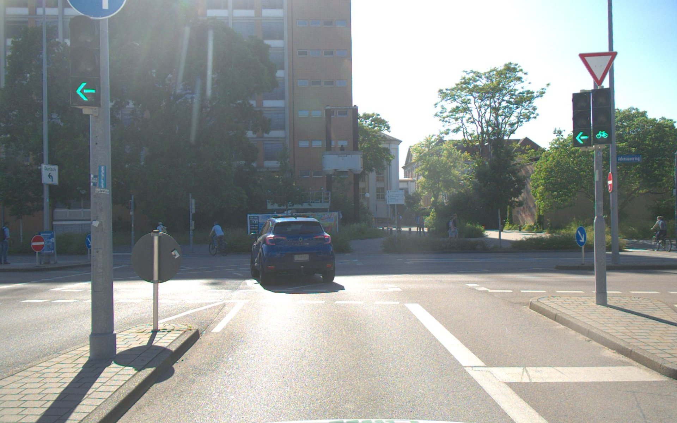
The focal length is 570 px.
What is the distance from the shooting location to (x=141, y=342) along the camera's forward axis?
638cm

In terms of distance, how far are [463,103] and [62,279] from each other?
2044 inches

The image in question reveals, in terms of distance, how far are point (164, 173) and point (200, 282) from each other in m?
30.0

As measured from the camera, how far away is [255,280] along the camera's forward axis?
583 inches

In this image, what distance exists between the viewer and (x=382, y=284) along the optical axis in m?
12.8

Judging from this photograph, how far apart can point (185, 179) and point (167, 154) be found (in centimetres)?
546

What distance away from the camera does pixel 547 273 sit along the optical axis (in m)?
15.6

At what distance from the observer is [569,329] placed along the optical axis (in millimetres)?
7498

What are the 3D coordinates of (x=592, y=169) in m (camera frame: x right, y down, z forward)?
(15.48, -2.30, 35.53)

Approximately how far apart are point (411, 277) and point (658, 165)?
1014 inches

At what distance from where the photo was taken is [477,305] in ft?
31.4

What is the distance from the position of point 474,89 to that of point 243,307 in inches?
2239

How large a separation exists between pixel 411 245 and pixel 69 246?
71.9 feet

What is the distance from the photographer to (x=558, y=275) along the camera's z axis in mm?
14780

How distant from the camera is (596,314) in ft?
26.0

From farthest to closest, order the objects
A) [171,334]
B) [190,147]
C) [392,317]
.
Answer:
[190,147], [392,317], [171,334]

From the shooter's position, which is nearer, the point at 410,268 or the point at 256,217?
the point at 410,268

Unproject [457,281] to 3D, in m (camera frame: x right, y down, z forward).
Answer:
(2.63, 1.62, 13.14)

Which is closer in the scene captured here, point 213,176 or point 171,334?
point 171,334

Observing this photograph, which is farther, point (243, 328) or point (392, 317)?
point (392, 317)

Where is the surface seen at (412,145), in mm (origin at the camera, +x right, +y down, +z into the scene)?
(8409, -7363, 70594)

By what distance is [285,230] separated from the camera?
513 inches

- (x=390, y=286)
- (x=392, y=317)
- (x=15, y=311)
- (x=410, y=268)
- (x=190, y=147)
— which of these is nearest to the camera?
(x=392, y=317)
